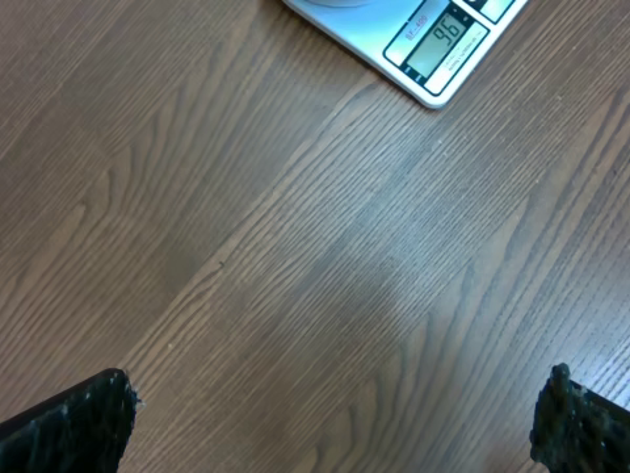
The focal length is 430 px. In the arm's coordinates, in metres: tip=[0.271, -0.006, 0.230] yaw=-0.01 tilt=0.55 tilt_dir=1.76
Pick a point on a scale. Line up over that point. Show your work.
Scale: pixel (424, 40)
Spot straight below the gripper: (373, 307)
Offset right in the image ≈ 0.038 m
Offset up in the image ≈ 0.207 m
Image right, in the arm's axes = (cos(yaw), sin(yaw)) = (cos(-0.01), sin(-0.01)) = (1.000, -0.010)
Image up, in the arm's axes = (-sin(yaw), cos(yaw)) = (0.010, 1.000)
Move = offset right × image right + offset up × image up = 0.038 × (1.000, -0.010) + 0.207 × (0.010, 1.000) = (0.040, 0.207) m
Target = tip + move = (0.271, -0.006) + (0.040, 0.207) = (0.311, 0.201) m
Distance to move = √(0.040² + 0.207²) = 0.211 m
Lined up before moving (within 0.02 m)? 0.211 ≥ 0.02, so no
